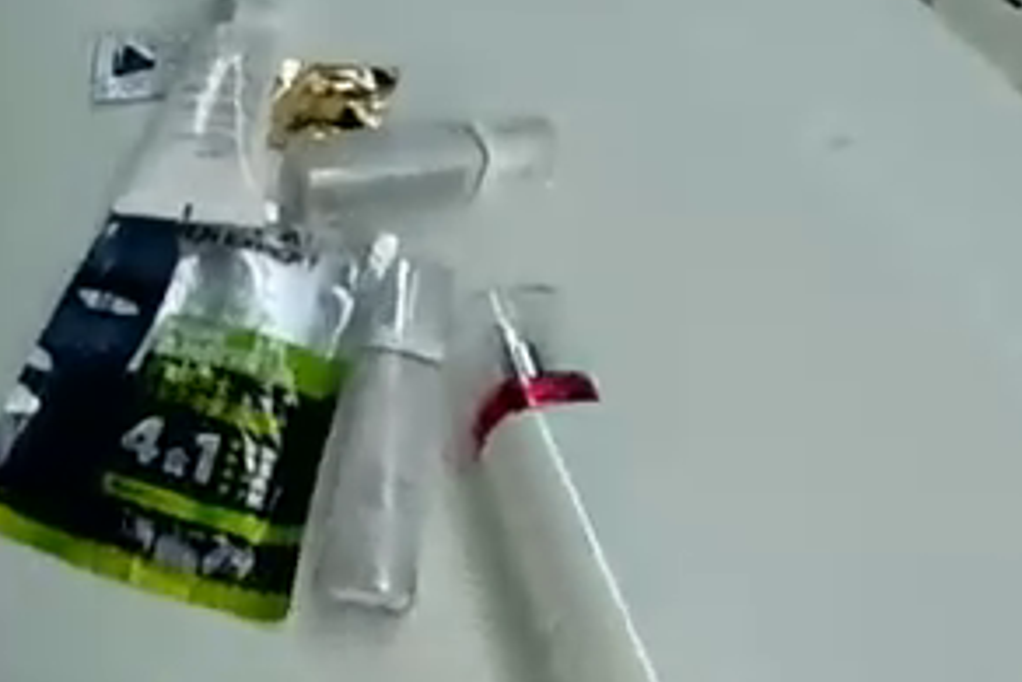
(1) The bottle near <390, 435> needs to end up where the white squeeze tube near <537, 410> is; how far left/right, up/down and forward/back should it go by the camera's axes?
(a) 4.2 centimetres left / 0.7 centimetres up / 1.7 centimetres forward (b) 4.2 centimetres right / 0.7 centimetres up / 1.7 centimetres forward
Solution: (b) 4.2 centimetres right / 0.7 centimetres up / 1.7 centimetres forward
(2) Looking at this image, is the bottle narrow enough for a gripper whose fingers open to 5 centimetres?
(a) Yes (b) No
Solution: (a) Yes
